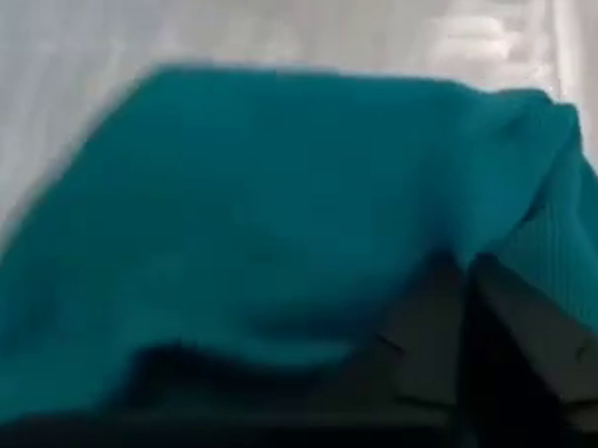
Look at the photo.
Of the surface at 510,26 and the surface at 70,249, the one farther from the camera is the surface at 510,26.
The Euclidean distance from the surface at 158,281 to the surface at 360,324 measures 3.6 cm.
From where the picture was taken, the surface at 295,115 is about 12.4 cm away.
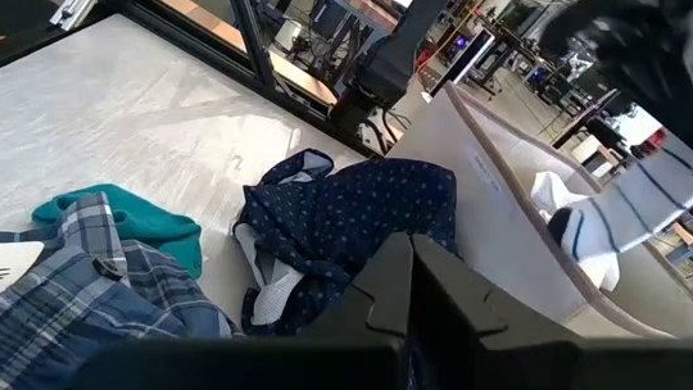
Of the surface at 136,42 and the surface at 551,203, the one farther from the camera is the surface at 136,42.
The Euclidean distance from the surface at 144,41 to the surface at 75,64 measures 13.5 cm.
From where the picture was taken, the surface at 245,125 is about 57.7 cm away.
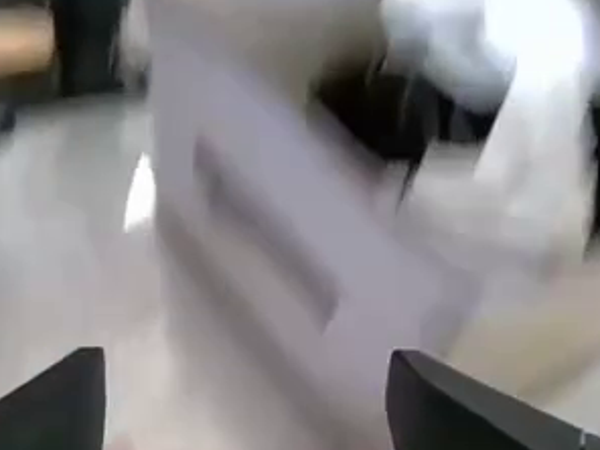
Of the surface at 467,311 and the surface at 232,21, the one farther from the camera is the surface at 232,21.
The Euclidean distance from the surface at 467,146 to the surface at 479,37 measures 6.9 cm.
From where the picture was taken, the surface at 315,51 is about 51.8 cm away.
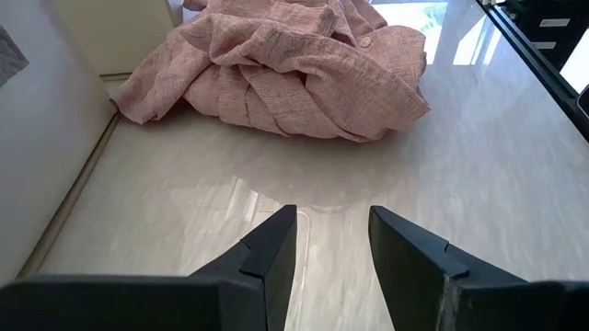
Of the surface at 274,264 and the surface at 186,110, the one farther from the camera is the surface at 186,110.
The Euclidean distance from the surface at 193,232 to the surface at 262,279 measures 17.2 cm.
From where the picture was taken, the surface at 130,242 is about 21.3 cm away.
